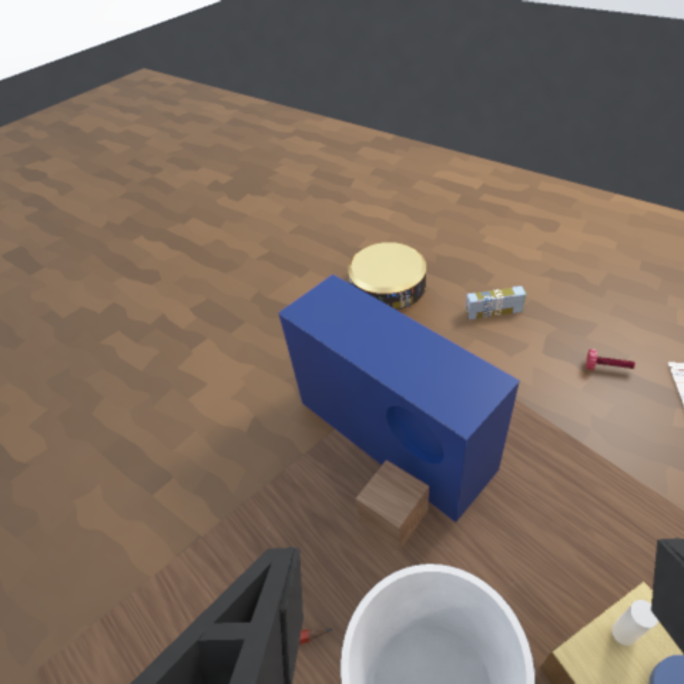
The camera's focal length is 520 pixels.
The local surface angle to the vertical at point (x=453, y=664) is 90 deg.
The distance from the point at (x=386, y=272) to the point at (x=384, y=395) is 23 cm.
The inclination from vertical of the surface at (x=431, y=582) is 5 deg.
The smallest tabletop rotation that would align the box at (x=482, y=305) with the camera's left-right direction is 6 deg.
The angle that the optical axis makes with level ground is 46 deg.
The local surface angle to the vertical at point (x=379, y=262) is 90 deg.
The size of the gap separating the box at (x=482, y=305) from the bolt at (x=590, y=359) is 8 cm.
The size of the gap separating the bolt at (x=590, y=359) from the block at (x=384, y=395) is 14 cm.
